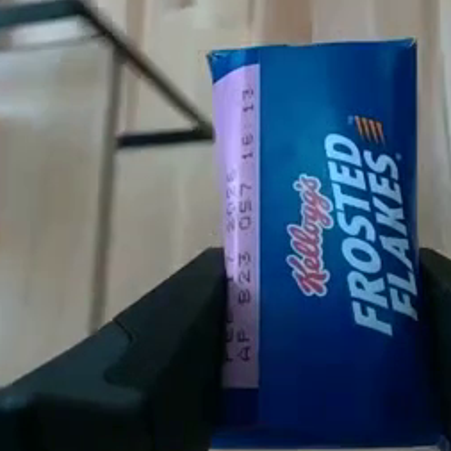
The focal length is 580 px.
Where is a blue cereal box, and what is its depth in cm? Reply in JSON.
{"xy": [327, 377], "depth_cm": 8.7}
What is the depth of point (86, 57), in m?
0.276
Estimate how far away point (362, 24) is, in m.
0.409
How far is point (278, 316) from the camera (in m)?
0.090
